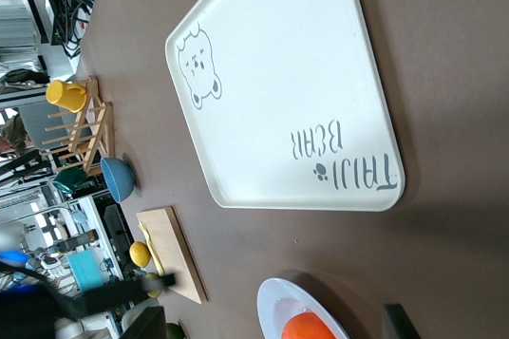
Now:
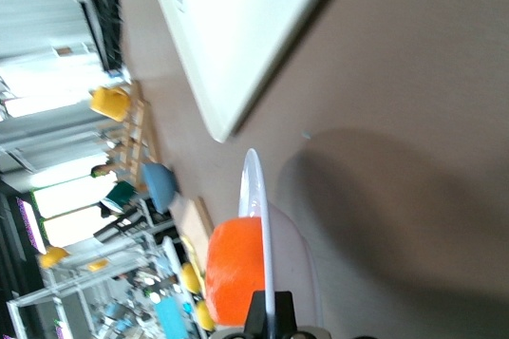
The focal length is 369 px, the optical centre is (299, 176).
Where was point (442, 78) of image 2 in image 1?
[370, 266]
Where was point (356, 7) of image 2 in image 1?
[338, 219]
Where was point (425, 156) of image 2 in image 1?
[359, 285]
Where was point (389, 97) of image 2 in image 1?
[347, 257]
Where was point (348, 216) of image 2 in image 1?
[315, 286]
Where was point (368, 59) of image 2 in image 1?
[340, 239]
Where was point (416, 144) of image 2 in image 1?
[356, 280]
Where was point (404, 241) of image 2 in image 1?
[343, 308]
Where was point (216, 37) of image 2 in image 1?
[233, 152]
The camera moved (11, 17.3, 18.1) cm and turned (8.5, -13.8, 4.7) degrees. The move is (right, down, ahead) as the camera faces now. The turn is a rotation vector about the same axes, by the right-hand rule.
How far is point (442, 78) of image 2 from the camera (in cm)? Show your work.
In image 1: (370, 266)
Lens distortion: small
Corrected for the turn = (370, 266) rotated by (-8.5, 13.8, -4.7) degrees = (486, 326)
Shift in y = 326 - 78 = 248 px
Pixels from centre = 326 - 176 = 150 px
Depth = (focal length * move down - pixels from centre * move ahead) / shift = (369 * 17.3 - 150 * 18.1) / 248 = (6383.7 - 2715) / 248 = 3668.7 / 248 = 14.8 cm
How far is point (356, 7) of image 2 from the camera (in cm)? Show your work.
In image 1: (338, 219)
Lens distortion: small
Corrected for the turn = (338, 219) rotated by (-8.5, 13.8, -4.7) degrees = (441, 273)
Shift in y = 273 - 7 = 266 px
Pixels from centre = 273 - 176 = 97 px
Depth = (focal length * move down - pixels from centre * move ahead) / shift = (369 * 17.3 - 97 * 18.1) / 266 = (6383.7 - 1755.7) / 266 = 4628 / 266 = 17.4 cm
